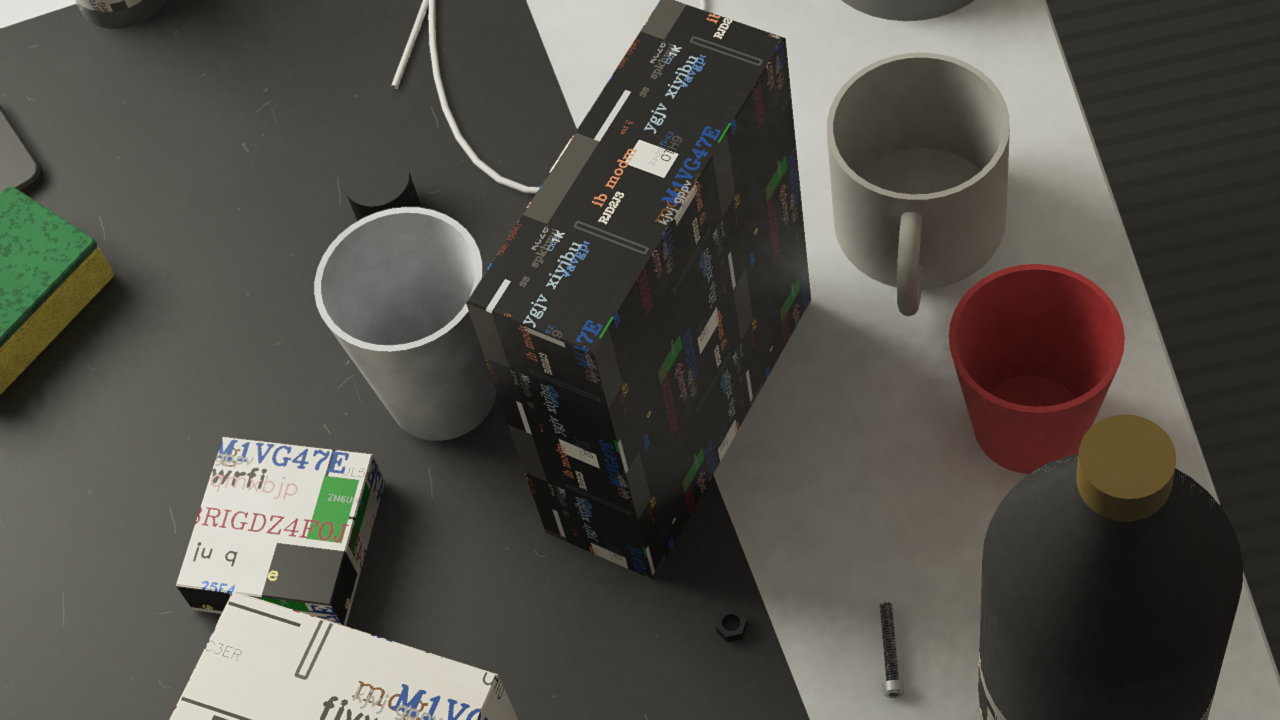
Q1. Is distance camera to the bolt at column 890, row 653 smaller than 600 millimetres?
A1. No.

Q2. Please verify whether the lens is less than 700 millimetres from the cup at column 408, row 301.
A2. No.

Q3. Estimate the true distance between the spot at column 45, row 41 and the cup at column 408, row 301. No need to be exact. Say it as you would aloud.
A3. Three hundred sixteen millimetres.

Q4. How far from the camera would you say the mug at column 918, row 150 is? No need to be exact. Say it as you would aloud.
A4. One thousand one hundred forty-six millimetres.

